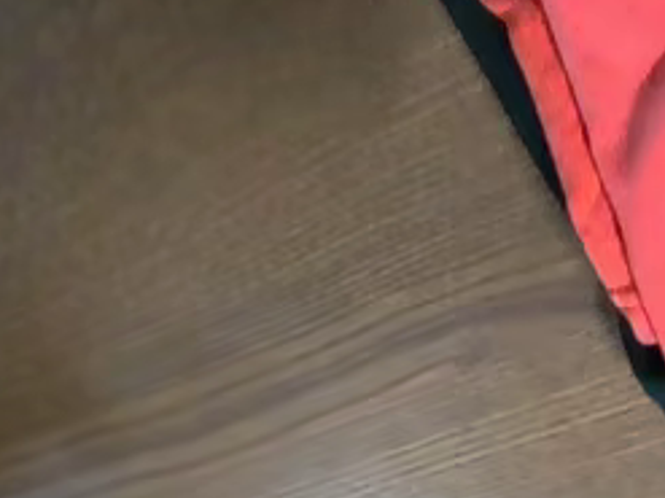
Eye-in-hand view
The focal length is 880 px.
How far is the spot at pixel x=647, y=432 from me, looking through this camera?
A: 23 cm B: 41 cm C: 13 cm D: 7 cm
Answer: A: 23 cm
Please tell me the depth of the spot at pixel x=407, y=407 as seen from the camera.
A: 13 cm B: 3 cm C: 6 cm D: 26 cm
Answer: D: 26 cm
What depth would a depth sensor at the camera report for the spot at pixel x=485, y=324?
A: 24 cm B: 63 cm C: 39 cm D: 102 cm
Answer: A: 24 cm
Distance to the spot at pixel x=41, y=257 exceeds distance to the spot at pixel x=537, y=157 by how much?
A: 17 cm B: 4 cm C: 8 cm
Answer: C: 8 cm
